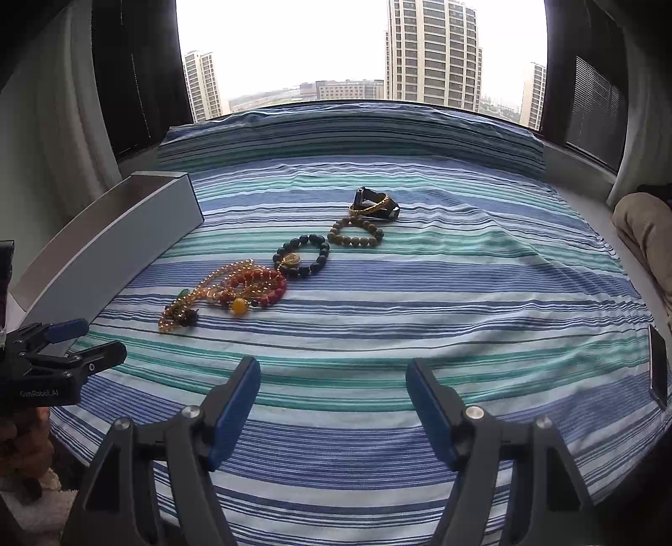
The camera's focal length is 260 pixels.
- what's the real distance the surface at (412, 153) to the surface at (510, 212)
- 0.310 metres
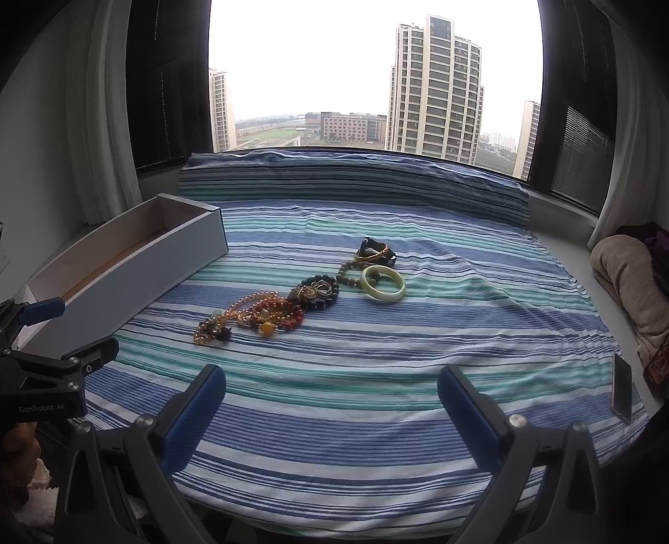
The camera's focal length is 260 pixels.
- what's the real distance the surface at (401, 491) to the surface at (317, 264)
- 0.388 metres
